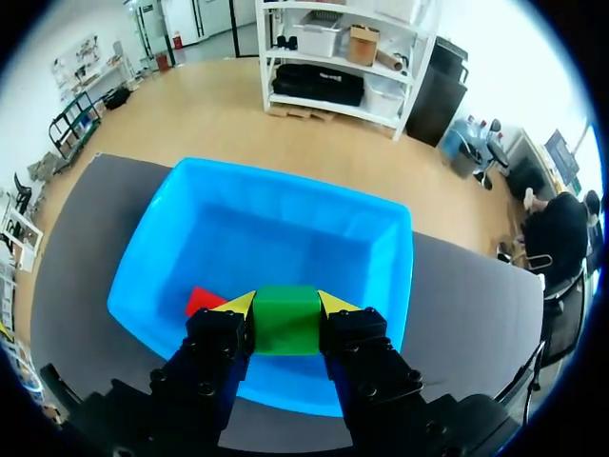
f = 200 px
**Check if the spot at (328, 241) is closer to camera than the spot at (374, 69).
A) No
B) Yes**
B

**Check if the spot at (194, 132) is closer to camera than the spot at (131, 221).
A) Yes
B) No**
B

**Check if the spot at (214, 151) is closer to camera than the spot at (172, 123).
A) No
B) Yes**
B

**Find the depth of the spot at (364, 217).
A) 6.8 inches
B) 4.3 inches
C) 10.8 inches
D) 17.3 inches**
A

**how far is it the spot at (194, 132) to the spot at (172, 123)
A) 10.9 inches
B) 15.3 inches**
B

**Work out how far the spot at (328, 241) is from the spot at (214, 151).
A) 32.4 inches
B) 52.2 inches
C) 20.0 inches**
B

